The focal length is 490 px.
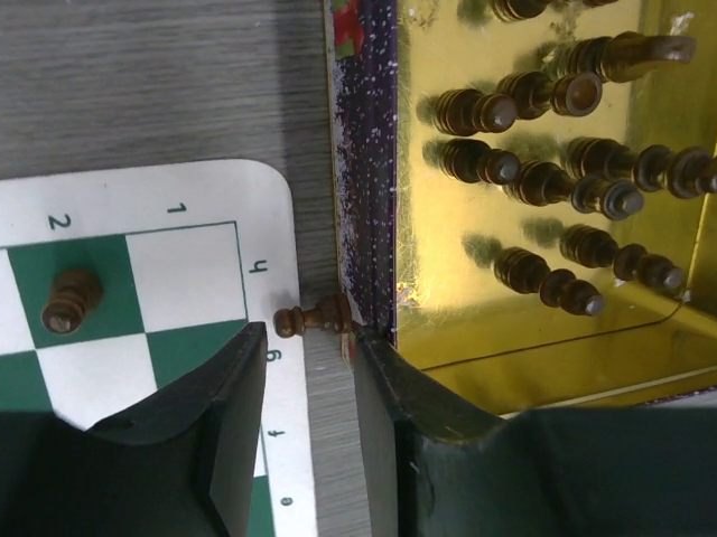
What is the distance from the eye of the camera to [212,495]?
7.7 cm

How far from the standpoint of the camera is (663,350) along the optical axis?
0.684ft

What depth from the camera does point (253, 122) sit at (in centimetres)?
16.0

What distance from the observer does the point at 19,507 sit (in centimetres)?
3.3

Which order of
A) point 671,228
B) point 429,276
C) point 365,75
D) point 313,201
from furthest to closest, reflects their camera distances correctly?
point 671,228
point 429,276
point 313,201
point 365,75

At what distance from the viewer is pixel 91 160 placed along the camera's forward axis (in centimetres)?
14.8

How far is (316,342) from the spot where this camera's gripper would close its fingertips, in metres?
0.046

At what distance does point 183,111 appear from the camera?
152 millimetres

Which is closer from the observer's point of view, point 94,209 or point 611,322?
point 94,209

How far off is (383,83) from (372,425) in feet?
0.269

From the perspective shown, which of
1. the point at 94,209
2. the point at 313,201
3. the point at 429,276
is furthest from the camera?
the point at 429,276

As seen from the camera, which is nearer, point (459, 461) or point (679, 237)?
point (459, 461)

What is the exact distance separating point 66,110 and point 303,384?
13.0 cm

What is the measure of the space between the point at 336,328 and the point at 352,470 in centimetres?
8.2

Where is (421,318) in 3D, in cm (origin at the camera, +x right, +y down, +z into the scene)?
(2.6, 2.1, 20.2)

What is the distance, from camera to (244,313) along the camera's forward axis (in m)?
0.180

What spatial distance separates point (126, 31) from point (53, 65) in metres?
0.024

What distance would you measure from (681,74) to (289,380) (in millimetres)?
196

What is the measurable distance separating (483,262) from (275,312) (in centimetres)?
8.7

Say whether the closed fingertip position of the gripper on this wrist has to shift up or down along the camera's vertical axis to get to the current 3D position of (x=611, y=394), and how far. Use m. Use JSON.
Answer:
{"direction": "down", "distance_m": 0.027}

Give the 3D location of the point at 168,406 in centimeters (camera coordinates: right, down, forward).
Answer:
(-3.1, 2.3, 7.7)

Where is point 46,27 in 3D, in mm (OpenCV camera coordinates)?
(-91, -71, 134)

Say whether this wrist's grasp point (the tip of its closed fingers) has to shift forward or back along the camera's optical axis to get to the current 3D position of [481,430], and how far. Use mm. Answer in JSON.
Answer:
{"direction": "back", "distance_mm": 78}

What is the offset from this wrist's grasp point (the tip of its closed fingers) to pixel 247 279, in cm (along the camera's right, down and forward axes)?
(-2.5, -1.6, 2.8)

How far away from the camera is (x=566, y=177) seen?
170 millimetres

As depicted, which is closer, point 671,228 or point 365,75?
point 365,75

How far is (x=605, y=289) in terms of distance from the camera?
0.225m
